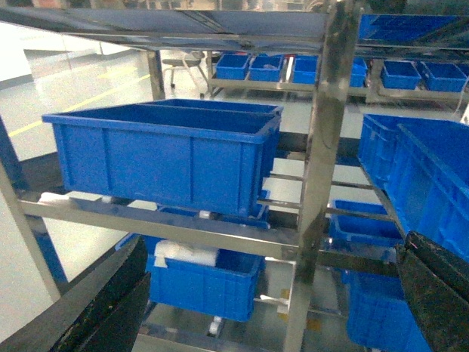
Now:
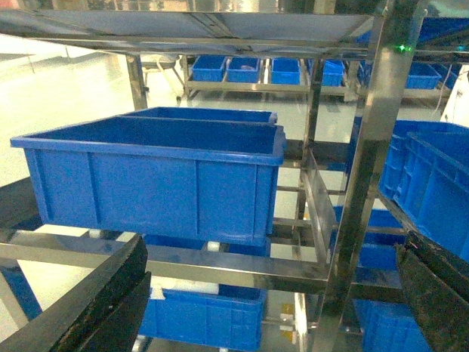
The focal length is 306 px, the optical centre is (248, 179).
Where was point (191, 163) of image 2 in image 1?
[186, 140]
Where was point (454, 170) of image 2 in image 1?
[421, 155]
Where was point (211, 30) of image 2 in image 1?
[207, 26]
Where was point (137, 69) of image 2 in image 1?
[157, 64]
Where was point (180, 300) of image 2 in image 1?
[181, 269]
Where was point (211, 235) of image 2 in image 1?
[203, 204]
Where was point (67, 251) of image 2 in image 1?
[82, 211]
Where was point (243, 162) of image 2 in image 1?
[230, 140]
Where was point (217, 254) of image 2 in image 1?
[207, 220]
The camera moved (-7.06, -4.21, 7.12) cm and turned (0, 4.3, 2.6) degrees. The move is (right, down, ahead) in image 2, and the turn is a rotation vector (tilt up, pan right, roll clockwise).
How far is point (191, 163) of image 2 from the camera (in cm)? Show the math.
In image 1: (186, 140)
Lens distortion: small
With the camera's turn undone = (186, 140) rotated by (0, -4.3, -2.6) degrees = (160, 143)
Parallax in x = 160 − 191 = -31 px
Pixels from centre = 160 − 248 = -88 px
Depth = (focal length × move right − pixels from centre × move ahead) / parallax = (306 × (-7.06) − (-88) × 7.12) / (-31) = (-2160.36 − (-626.56)) / (-31) = -1533.8 / (-31) = 49.5 cm
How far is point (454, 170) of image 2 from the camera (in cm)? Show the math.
In image 1: (421, 155)
Lens distortion: small
With the camera's turn undone = (421, 155) rotated by (0, -4.3, -2.6) degrees = (391, 149)
Parallax in x = 391 − 454 = -63 px
Pixels from centre = 391 − 248 = 143 px
Depth = (focal length × move right − pixels from centre × move ahead) / parallax = (306 × (-7.06) − 143 × 7.12) / (-63) = (-2160.36 − 1018.16) / (-63) = -3178.52 / (-63) = 50.5 cm
